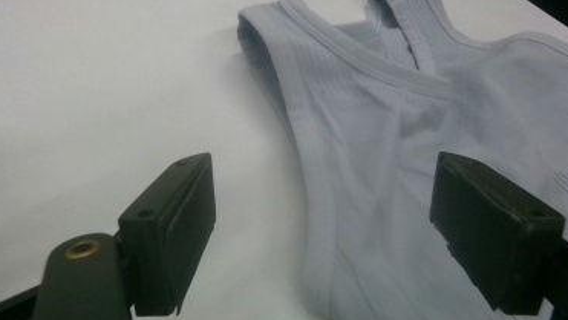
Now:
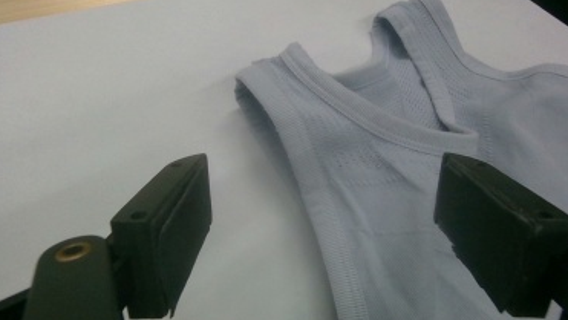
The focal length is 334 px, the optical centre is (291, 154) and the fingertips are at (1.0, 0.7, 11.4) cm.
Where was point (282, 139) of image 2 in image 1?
[273, 60]
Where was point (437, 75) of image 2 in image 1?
[423, 42]
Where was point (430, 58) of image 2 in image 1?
[418, 28]
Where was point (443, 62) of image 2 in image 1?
[430, 31]
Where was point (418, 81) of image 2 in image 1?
[405, 47]
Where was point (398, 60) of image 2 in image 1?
[389, 29]
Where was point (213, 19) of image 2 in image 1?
out of view
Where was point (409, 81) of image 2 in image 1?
[397, 46]
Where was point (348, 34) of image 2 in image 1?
[345, 5]
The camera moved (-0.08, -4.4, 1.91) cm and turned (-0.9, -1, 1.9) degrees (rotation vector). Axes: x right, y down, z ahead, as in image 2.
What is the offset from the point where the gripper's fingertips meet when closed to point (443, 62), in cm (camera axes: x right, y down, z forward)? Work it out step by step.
Match in image 1: (430, 31)
Lens distortion: small
With the camera's turn undone = (430, 31) rotated by (0.9, 1, -1.9) degrees = (433, 19)
Shift in y = 19 − 62 = -43 px
Pixels from centre = 19 − 154 = -135 px
Depth = (focal length × move down − pixels from centre × move ahead) ÷ shift = (334 × (-4.4) − (-135) × 1.91) ÷ (-43) = (-1469.6 − (-257.85)) ÷ (-43) = -1211.75 ÷ (-43) = 28.2 cm
Right of the camera ≈ 12.9 cm
Down from the camera ≈ -7.9 cm
Offset = (right, down, depth) − fingertips = (12.9, -7.9, 28.2) − (1.0, 0.7, 11.4) = (11.9, -8.6, 16.8) cm
If I closed now, would that point be between the fingertips? no
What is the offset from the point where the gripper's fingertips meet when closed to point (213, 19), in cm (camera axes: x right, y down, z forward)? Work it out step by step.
Match in image 1: out of view, so can't triangulate
Depth by eye ≈ 26.1 cm
Right of the camera ≈ -6.1 cm
Down from the camera ≈ -10.7 cm
Offset = (right, down, depth) − fingertips = (-6.1, -10.7, 26.1) − (1.0, 0.7, 11.4) = (-7.1, -11.4, 14.7) cm
If I closed now, would that point be between the fingertips? no
